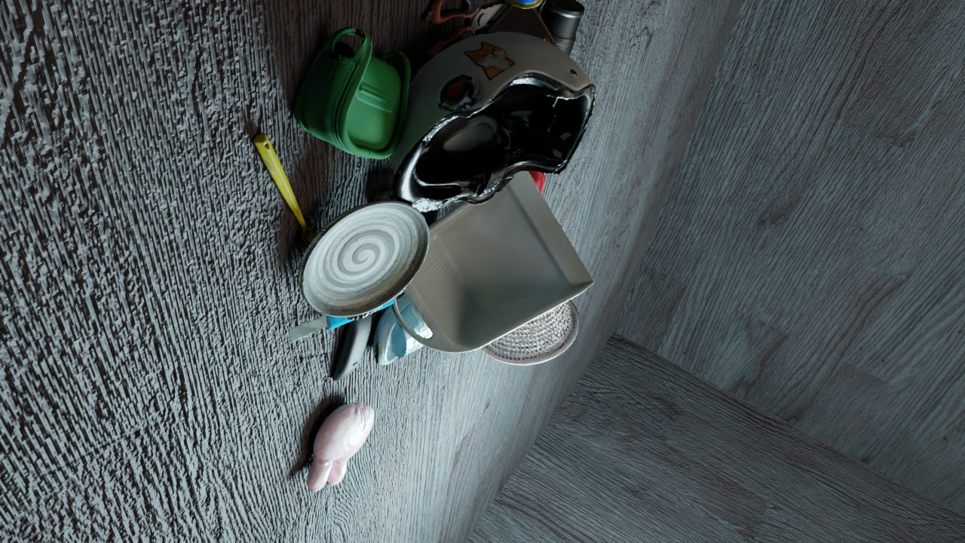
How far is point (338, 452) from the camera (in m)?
1.10
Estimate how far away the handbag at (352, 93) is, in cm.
72.5
